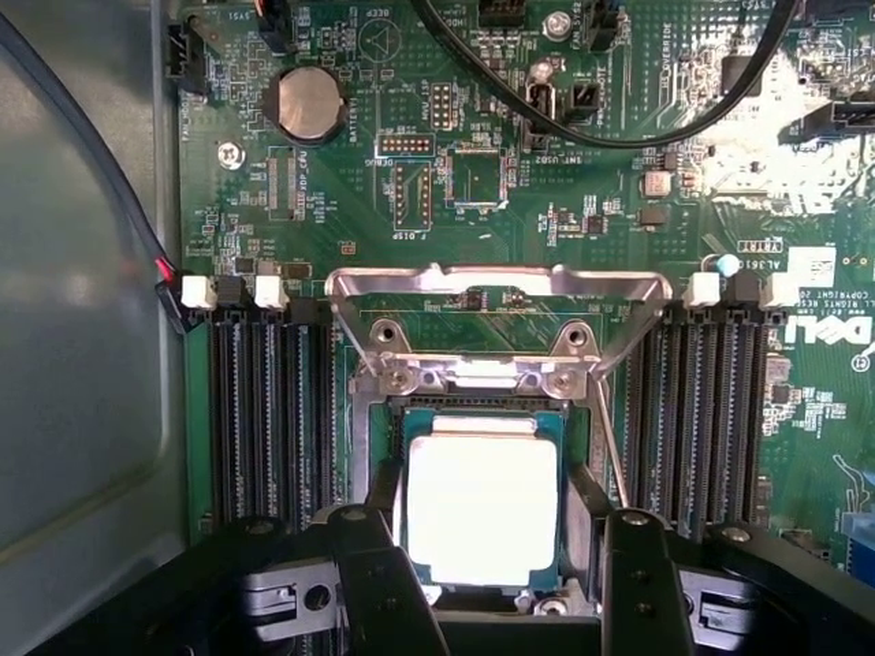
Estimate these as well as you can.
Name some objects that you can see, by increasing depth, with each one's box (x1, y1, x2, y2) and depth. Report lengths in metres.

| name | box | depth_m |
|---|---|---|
| silver screw | [722, 528, 752, 543] | 0.101 |
| silver screw | [622, 511, 649, 526] | 0.108 |
| black cable | [0, 12, 176, 277] | 0.114 |
| silver screw | [543, 11, 573, 42] | 0.152 |
| black memory slot | [741, 325, 768, 522] | 0.152 |
| black memory slot | [708, 324, 736, 523] | 0.155 |
| black memory slot | [725, 324, 756, 521] | 0.156 |
| black memory slot | [669, 325, 700, 537] | 0.156 |
| black memory slot | [622, 338, 651, 507] | 0.157 |
| black memory slot | [689, 321, 718, 541] | 0.158 |
| green motherboard | [175, 0, 875, 569] | 0.159 |
| silver screw | [535, 599, 569, 615] | 0.160 |
| silver screw | [217, 142, 246, 171] | 0.160 |
| black memory slot | [309, 327, 335, 507] | 0.161 |
| black memory slot | [208, 323, 234, 526] | 0.162 |
| black memory slot | [249, 324, 275, 515] | 0.163 |
| black memory slot | [232, 321, 258, 518] | 0.166 |

